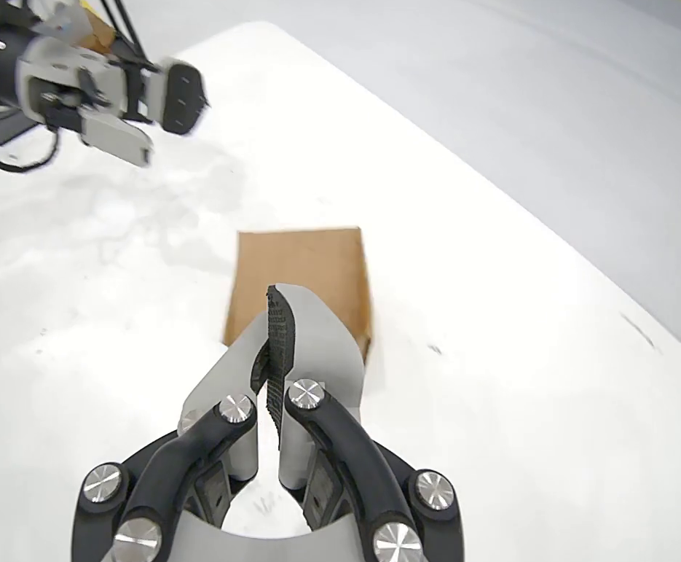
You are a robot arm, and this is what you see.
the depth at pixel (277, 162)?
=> 0.385 m from the camera.
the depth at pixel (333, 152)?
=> 0.388 m from the camera.
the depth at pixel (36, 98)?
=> 0.212 m from the camera.
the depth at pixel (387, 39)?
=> 1.789 m from the camera.
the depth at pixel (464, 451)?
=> 0.240 m from the camera.
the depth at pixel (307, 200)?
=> 0.356 m from the camera.
